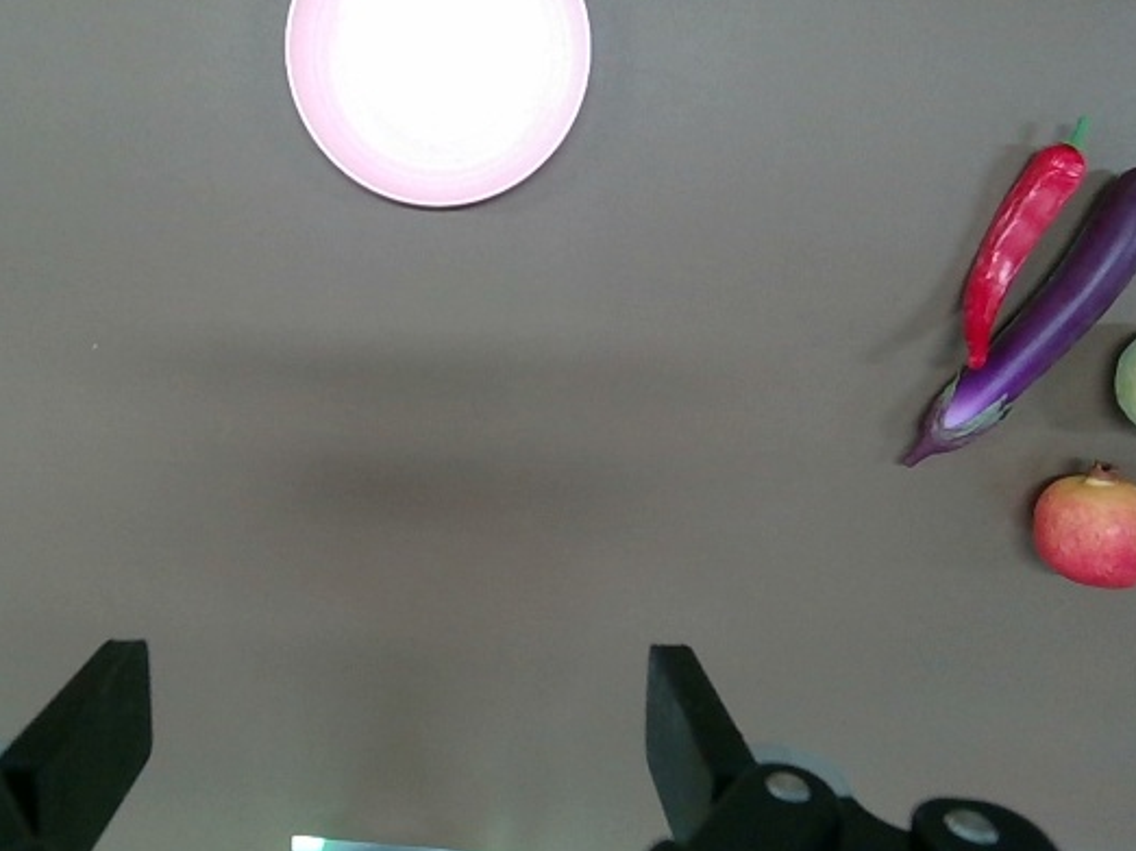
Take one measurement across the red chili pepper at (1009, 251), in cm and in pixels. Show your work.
Physical size: about 14.4 cm
Opposite edges: (963, 338), (1068, 143)
Apparent size = sqrt((1068 - 963)^2 + (338 - 143)^2) = 221 px
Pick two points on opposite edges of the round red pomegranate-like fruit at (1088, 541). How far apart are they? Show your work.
Physical size: about 7.6 cm
Opposite edges: (1088, 473), (1088, 584)
Apparent size = 584 - 473 = 111 px
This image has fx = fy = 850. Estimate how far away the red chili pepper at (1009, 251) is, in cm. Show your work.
Depth = focal length * physical size / apparent size = 850 * 14.4 / 221 = 55.4 cm
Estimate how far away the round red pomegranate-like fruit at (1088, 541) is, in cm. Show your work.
Depth = focal length * physical size / apparent size = 850 * 7.6 / 111 = 58.2 cm
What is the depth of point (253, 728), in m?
0.670
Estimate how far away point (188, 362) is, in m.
0.610
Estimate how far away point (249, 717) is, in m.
0.668
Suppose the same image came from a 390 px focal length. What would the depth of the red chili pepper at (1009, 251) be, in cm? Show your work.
Depth = focal length * physical size / apparent size = 390 * 14.4 / 221 = 25.4 cm
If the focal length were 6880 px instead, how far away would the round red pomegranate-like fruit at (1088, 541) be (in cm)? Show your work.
Depth = focal length * physical size / apparent size = 6880 * 7.6 / 111 = 471.1 cm
